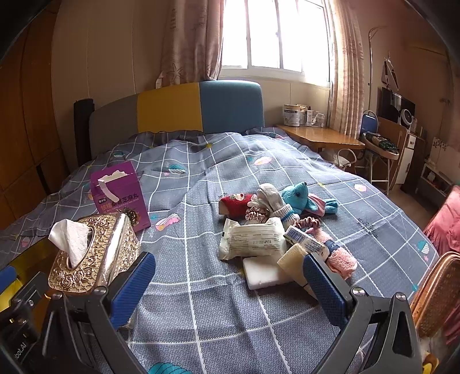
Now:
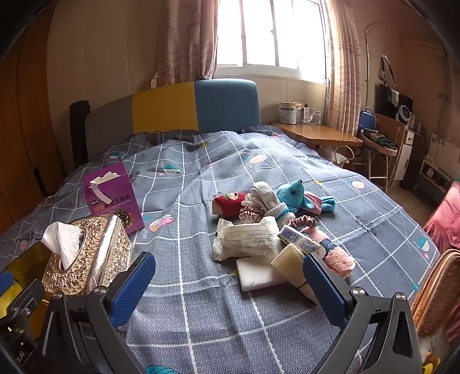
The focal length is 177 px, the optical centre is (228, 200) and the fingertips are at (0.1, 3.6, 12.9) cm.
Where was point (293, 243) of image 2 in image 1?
[299, 243]
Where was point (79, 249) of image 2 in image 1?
[88, 247]
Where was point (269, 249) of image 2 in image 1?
[275, 249]
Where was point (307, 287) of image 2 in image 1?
[309, 287]
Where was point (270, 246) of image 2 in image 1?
[276, 246]
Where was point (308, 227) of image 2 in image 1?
[313, 229]
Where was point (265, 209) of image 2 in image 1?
[270, 210]
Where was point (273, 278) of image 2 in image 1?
[279, 277]
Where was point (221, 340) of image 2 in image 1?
[228, 337]
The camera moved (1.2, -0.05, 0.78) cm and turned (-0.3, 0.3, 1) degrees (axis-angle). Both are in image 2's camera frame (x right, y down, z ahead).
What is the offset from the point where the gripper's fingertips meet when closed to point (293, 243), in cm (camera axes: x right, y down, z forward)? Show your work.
Same point in image 1: (299, 243)
Lens distortion: small
With the camera's turn undone = (299, 243) rotated by (0.3, -0.3, -1) degrees = (299, 241)
Parallax in x = 299 − 293 = 6 px, too small to triangulate
Depth ≈ 24.8 cm
Right of the camera ≈ 9.8 cm
Down from the camera ≈ 6.5 cm
From the fingertips = (right, down, depth) − fingertips = (9.8, 6.5, 24.8) − (0.1, 3.6, 12.9) = (9.7, 2.9, 11.9) cm
Between the fingers? no
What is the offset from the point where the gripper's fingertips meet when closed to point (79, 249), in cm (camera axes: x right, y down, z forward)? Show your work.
Same point in image 1: (88, 247)
Lens distortion: too large to triangulate
Depth ≈ 17.2 cm
Right of the camera ≈ -20.5 cm
Down from the camera ≈ 6.7 cm
From the fingertips = (right, down, depth) − fingertips = (-20.5, 6.7, 17.2) − (0.1, 3.6, 12.9) = (-20.6, 3.1, 4.3) cm
Between the fingers? no
